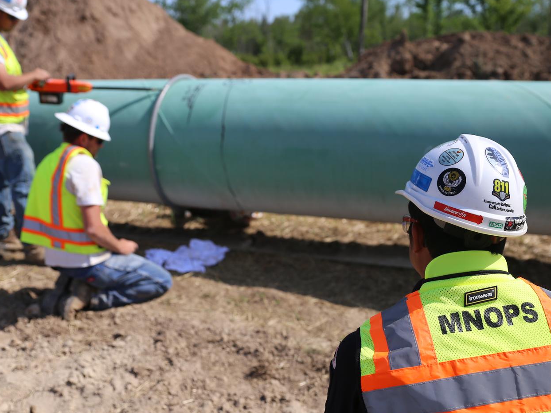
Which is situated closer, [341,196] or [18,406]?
[18,406]

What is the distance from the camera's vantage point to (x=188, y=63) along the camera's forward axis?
536 inches

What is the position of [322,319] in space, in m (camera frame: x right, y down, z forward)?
(0.29, 0.70, 3.53)

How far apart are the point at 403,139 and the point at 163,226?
259 centimetres

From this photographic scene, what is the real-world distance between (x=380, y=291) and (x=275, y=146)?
1236 mm

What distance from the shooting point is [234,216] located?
500 centimetres

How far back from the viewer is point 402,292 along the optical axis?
391 cm

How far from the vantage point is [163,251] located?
4.42 metres

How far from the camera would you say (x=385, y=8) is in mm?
35589

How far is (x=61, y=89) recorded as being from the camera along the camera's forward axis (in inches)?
172

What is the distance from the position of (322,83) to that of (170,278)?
1.73 metres

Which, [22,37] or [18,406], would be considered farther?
[22,37]

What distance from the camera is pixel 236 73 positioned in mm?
13603

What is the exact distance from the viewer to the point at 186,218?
5345 millimetres

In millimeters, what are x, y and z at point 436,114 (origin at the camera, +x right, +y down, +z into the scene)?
(1028, -582, 3625)

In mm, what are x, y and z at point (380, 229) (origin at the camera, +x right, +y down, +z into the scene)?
(924, 202, 5025)

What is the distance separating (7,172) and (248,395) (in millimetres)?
2785

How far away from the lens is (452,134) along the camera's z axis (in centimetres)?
357

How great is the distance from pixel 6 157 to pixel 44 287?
1.08 metres

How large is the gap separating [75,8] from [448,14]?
1983cm

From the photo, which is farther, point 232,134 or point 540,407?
point 232,134

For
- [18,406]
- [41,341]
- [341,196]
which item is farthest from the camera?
[341,196]

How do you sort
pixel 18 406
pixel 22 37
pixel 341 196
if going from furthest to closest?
pixel 22 37, pixel 341 196, pixel 18 406
